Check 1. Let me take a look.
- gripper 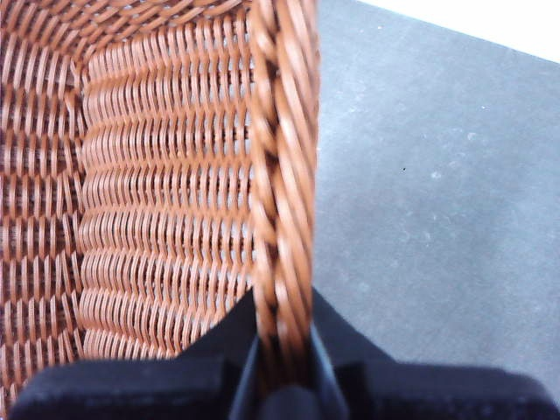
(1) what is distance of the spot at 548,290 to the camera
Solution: 435mm from the camera.
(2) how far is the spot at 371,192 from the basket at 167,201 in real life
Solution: About 354mm apart.
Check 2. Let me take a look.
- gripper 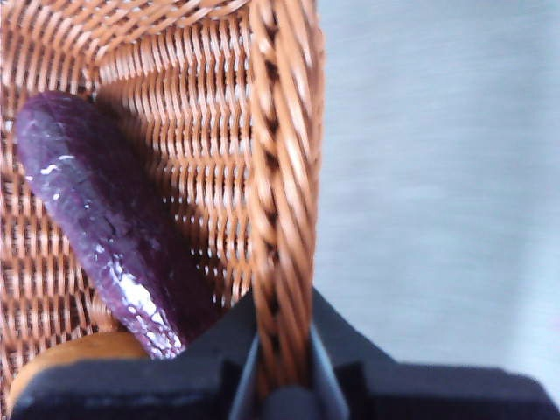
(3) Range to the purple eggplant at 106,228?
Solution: Its depth is about 163mm.
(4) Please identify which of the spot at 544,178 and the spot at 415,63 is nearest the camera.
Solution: Going with the spot at 544,178.
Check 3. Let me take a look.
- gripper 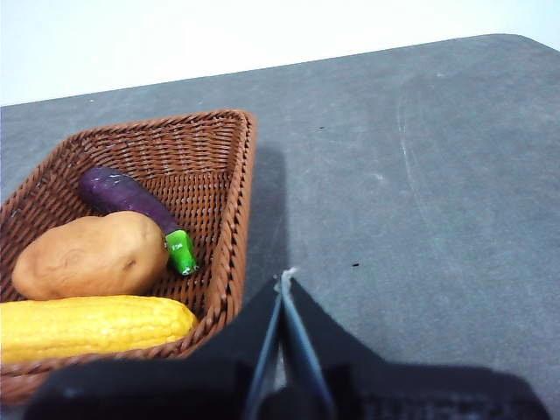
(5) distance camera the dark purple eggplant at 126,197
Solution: The camera is 307mm from the dark purple eggplant at 126,197.
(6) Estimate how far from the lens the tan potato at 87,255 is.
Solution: Somewhere near 234mm.
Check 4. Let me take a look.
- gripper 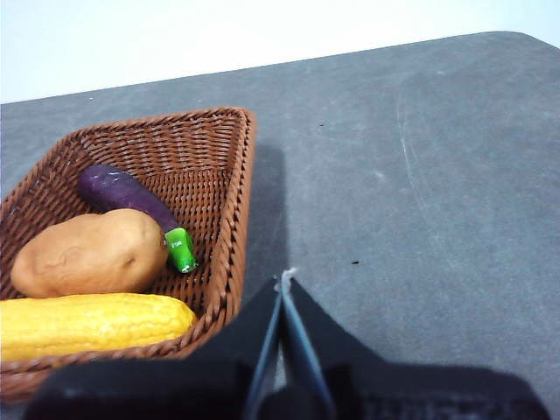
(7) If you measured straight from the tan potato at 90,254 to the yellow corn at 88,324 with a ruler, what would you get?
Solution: Best guess: 42mm.
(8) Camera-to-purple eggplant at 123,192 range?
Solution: Around 308mm.
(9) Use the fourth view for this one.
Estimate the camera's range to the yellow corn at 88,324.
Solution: I'd say 211mm.
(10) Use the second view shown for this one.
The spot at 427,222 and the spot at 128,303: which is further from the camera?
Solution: The spot at 427,222 is the more distant one.
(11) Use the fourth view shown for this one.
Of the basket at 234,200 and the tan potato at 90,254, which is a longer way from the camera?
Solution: The basket, I'd say.
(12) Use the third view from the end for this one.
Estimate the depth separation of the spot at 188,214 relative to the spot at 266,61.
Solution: By about 89mm.
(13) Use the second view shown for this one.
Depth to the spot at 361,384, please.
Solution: Estimated at 56mm.
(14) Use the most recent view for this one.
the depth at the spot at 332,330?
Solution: Depth: 92mm.
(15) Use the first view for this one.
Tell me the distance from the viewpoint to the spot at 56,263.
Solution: I'd estimate 226mm.
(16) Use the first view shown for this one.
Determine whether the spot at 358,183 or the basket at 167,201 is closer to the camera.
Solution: Closer: the basket at 167,201
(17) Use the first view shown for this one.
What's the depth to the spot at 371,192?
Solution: It's about 508mm away.
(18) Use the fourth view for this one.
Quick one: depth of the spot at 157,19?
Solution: 647mm or so.
